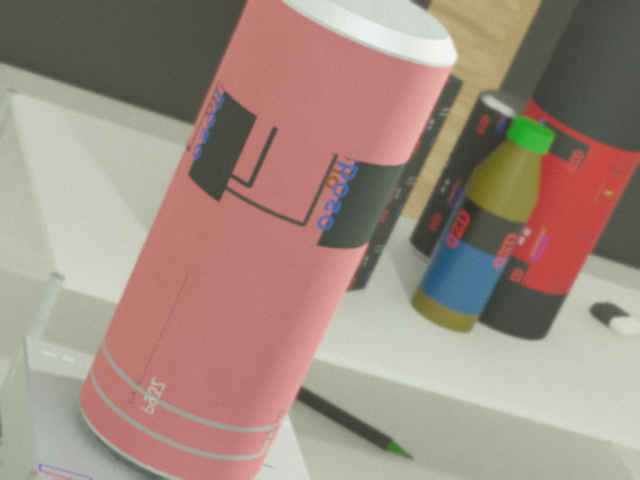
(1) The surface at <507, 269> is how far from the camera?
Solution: The camera is separated from the surface at <507, 269> by 133.1 cm.
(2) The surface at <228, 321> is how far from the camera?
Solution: The camera is separated from the surface at <228, 321> by 47.2 cm.
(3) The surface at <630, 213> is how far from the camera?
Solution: The camera is separated from the surface at <630, 213> by 416.2 cm.
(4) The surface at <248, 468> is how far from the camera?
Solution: The camera is separated from the surface at <248, 468> by 49.8 cm.
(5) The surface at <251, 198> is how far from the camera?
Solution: The camera is separated from the surface at <251, 198> by 46.2 cm.
